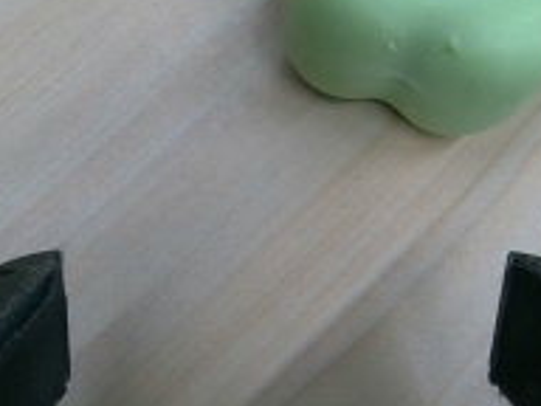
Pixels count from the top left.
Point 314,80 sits 0.128 m from the camera.
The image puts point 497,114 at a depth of 0.119 m.
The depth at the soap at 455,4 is 0.107 m.
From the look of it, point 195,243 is 0.126 m from the camera.
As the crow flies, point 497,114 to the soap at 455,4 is 0.024 m.
